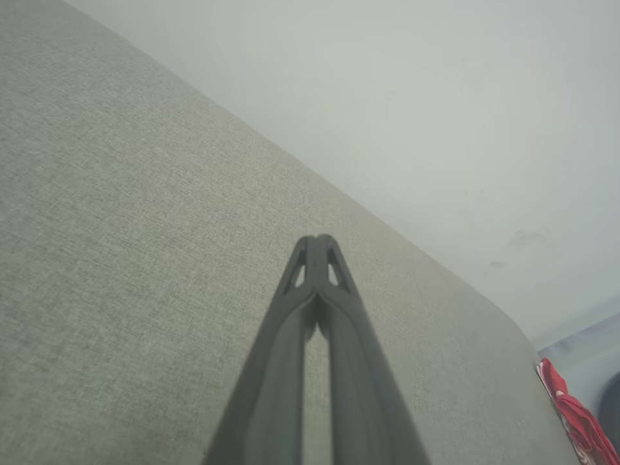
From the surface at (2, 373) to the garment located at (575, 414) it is 26.0 inches.
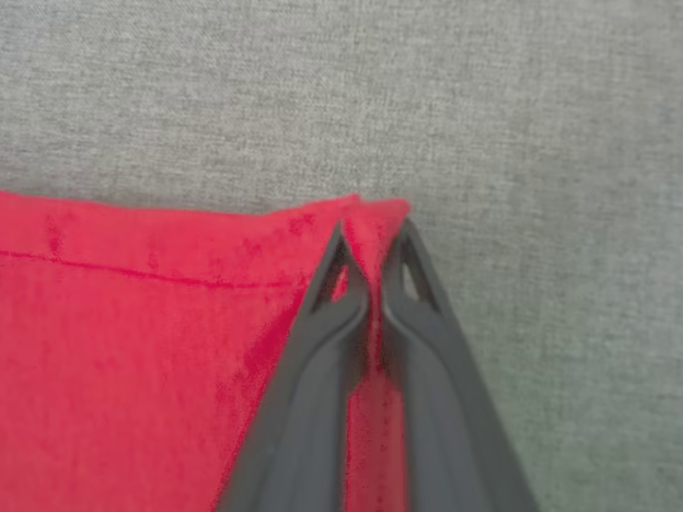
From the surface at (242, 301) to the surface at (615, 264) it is 3.5 inches.
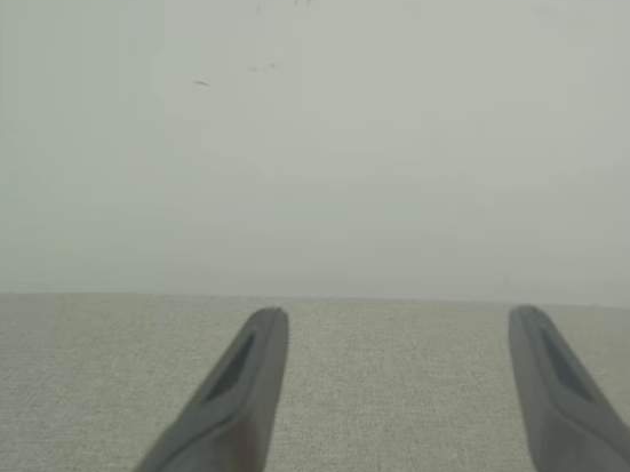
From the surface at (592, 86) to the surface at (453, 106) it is 6.4 inches.
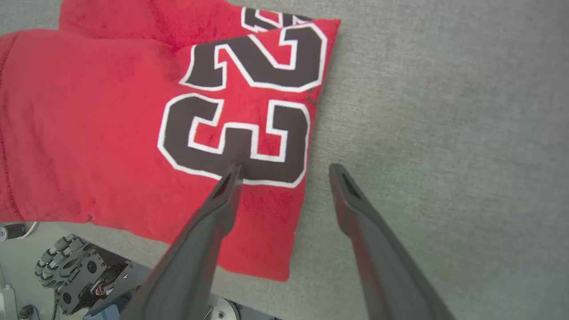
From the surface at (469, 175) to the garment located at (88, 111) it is 9.3 inches.
